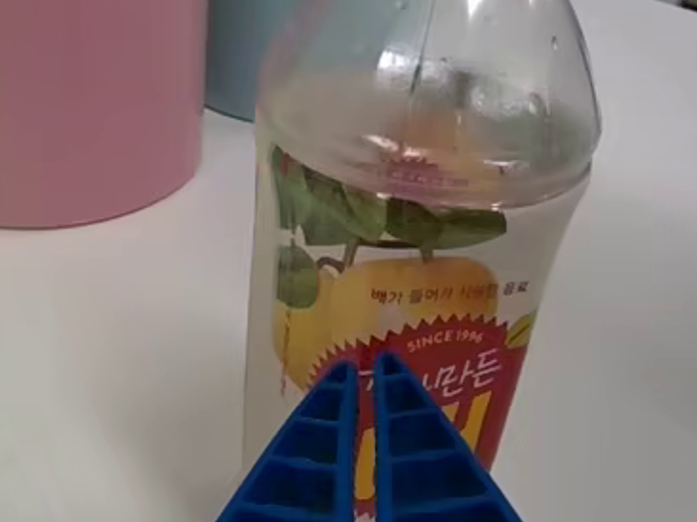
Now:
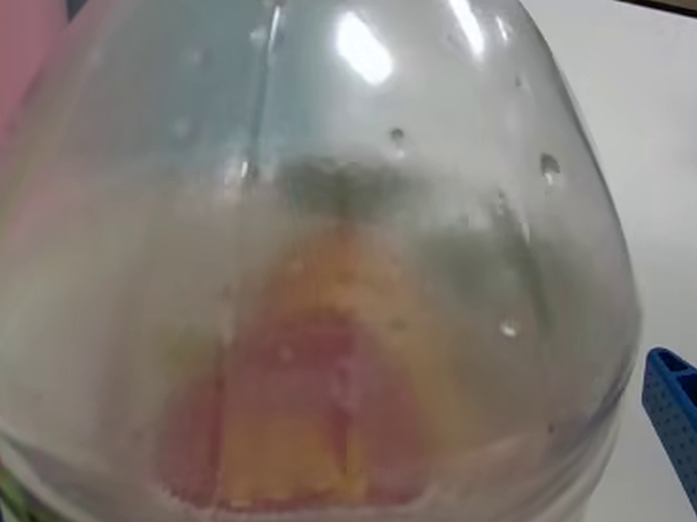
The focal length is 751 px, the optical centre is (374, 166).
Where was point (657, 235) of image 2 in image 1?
[676, 202]
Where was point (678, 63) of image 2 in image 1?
out of view
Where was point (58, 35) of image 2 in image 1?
out of view
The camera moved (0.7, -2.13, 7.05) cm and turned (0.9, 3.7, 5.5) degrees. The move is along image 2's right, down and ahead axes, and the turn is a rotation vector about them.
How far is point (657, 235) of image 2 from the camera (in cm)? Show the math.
In image 1: (676, 202)
Lens distortion: small
Without the rotation = (676, 202) rotated by (-0.9, -3.7, -5.5) degrees = (624, 187)
Shift in y = 187 - 235 = -48 px
Pixels from centre = 187 - 166 = 21 px
Depth = (focal length × move down - pixels from centre × move ahead) / shift = (751 × (-2.13) - 21 × 7.05) / (-48) = (-1599.63 - 148.05) / (-48) = -1747.68 / (-48) = 36.4 cm
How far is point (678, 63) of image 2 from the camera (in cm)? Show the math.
In image 1: out of view, so can't triangulate
Estimated depth ≈ 60.6 cm
